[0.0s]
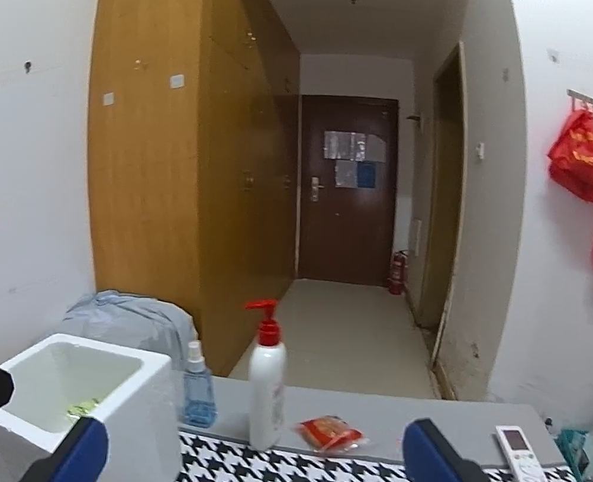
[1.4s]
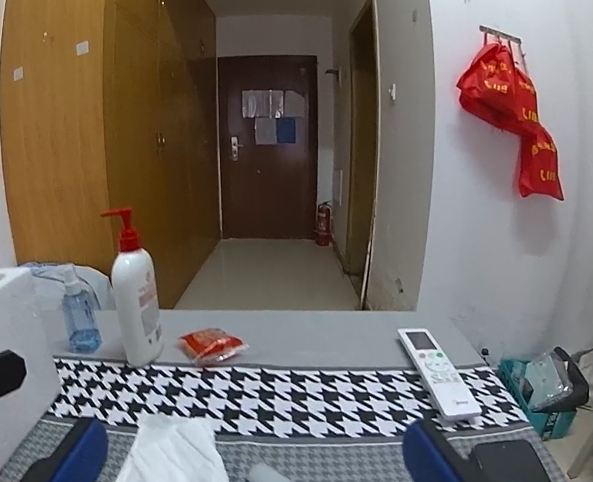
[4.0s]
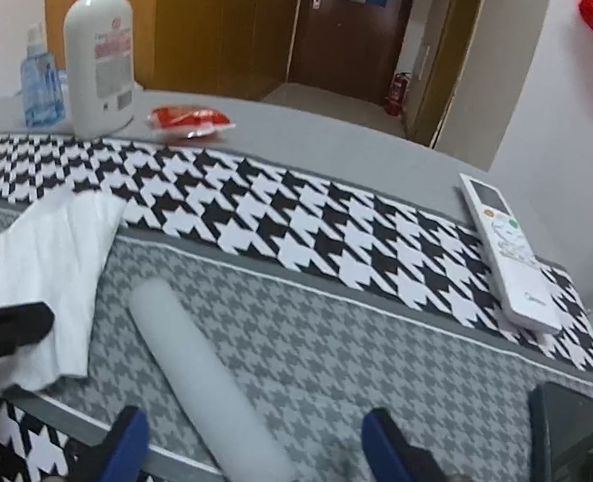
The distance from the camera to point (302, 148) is 0.33 m.
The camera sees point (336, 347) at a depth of 0.16 m.
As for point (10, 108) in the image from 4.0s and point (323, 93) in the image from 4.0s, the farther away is point (323, 93) in the image from 4.0s.
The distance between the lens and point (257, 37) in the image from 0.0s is 2.13 m.
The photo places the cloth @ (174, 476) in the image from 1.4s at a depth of 0.24 m.
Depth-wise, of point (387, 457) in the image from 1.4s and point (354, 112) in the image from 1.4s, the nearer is point (387, 457) in the image from 1.4s.
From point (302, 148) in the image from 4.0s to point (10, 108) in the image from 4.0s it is 0.44 m.
